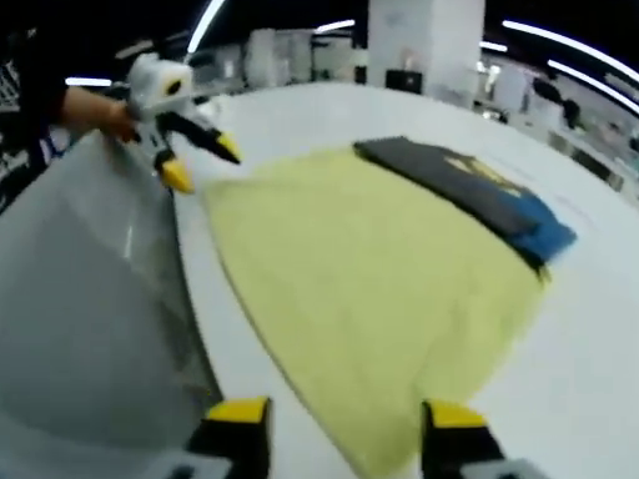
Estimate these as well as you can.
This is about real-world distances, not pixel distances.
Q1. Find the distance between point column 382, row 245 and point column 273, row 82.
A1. Best guess: 5902 mm.

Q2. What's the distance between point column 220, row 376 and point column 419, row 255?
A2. approx 181 mm

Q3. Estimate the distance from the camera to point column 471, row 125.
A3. Its depth is about 696 mm.

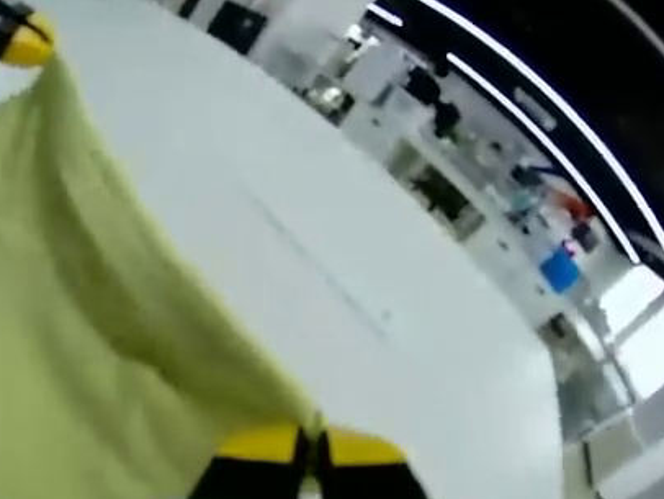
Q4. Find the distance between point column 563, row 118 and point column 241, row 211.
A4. Best guess: 6198 mm.

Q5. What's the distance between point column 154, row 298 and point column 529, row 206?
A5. approx 6018 mm

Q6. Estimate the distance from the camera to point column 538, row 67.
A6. Its depth is about 3608 mm.

